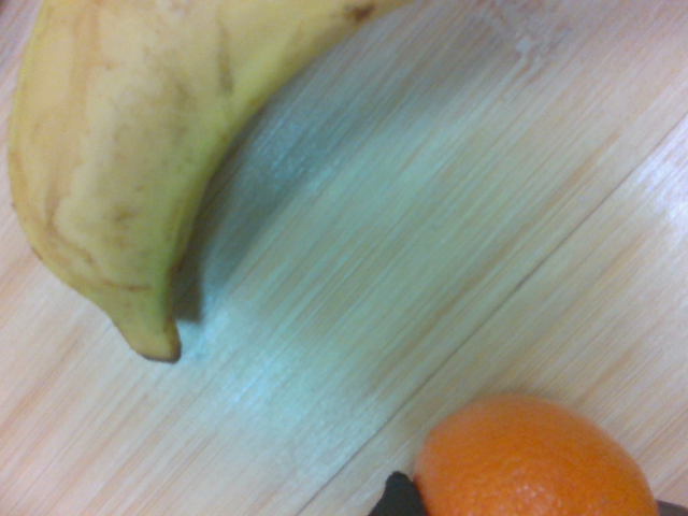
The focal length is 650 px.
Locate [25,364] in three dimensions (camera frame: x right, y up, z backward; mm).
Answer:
(-95, -34, -195)

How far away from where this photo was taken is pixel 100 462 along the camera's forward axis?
7.87 inches

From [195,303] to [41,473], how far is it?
0.073 meters

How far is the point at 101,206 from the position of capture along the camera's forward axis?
0.470 feet

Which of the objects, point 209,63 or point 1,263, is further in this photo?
point 1,263

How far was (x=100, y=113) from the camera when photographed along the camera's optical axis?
0.135 m

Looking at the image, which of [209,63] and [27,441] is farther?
[27,441]

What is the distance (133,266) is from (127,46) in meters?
0.050

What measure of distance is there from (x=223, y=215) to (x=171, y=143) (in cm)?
4.5

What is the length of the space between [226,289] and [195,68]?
7.3 cm

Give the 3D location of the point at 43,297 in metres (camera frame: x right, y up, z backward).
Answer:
(-0.088, -0.013, -0.191)

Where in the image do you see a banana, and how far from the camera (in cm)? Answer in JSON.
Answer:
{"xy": [118, 161], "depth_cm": 13.9}

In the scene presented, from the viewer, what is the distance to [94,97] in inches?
5.32

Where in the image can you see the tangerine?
[531, 459]

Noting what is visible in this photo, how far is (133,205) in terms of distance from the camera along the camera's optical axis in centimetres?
14.5

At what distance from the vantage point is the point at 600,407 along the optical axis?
0.192 metres

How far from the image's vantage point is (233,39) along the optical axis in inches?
5.21

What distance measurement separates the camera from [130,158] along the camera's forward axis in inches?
5.49
